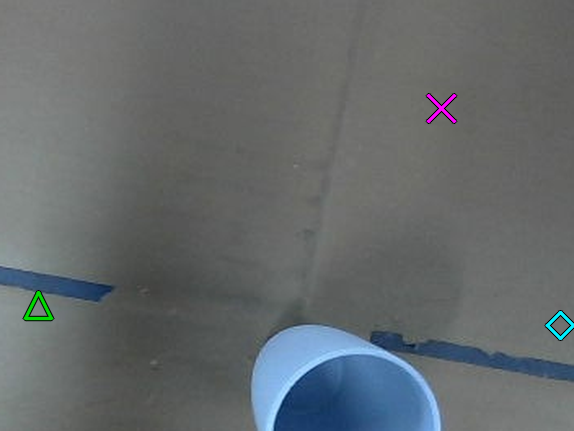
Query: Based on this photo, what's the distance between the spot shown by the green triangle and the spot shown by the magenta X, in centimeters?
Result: roughly 24.8cm
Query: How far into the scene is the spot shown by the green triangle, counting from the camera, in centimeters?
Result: The camera is 40.0cm from the spot shown by the green triangle.
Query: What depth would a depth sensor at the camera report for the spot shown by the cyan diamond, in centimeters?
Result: Roughly 45.6cm.
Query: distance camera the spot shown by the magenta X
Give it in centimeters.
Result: That's 43.1cm.
